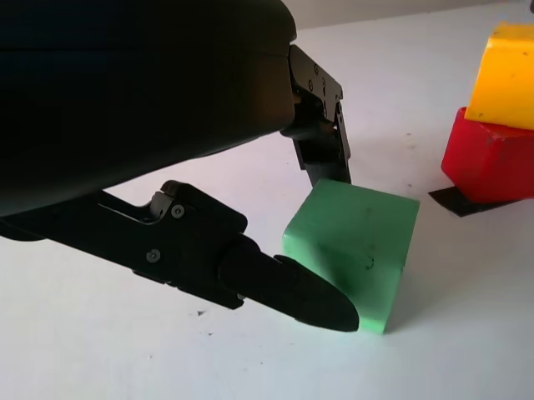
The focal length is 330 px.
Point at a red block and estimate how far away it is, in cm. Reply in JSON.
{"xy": [488, 160], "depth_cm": 20.0}
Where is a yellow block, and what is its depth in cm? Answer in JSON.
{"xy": [503, 93], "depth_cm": 18.4}
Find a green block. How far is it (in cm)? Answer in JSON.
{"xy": [349, 232], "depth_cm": 14.0}
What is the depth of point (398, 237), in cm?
13.7
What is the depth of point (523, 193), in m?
0.215
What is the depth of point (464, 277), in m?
0.177
